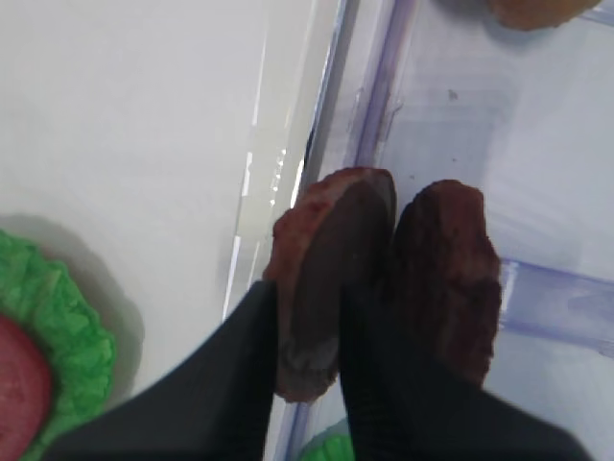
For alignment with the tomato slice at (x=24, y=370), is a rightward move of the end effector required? no
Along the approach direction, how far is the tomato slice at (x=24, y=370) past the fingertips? around 0.052 meters
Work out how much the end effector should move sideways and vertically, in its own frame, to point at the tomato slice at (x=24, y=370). left by 0.116 meters; down by 0.061 meters
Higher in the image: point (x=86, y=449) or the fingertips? the fingertips
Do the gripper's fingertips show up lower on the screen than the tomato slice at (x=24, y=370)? no
